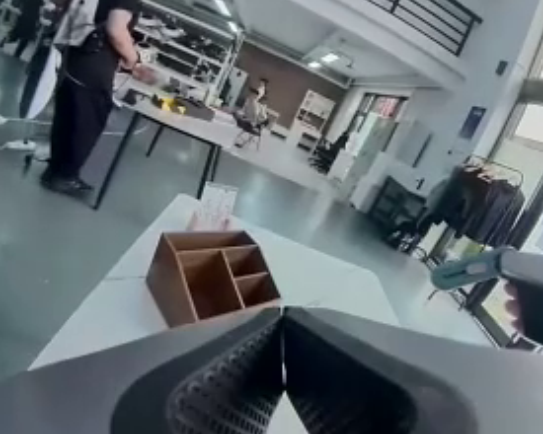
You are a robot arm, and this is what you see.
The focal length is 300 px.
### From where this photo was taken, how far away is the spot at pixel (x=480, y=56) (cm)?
333

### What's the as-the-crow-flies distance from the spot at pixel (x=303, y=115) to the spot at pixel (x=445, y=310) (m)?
4.56

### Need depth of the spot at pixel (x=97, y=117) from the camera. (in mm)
1648

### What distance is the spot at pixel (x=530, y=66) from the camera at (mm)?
2751

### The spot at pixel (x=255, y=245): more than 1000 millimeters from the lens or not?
nope

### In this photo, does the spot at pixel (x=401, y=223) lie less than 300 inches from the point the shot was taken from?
yep

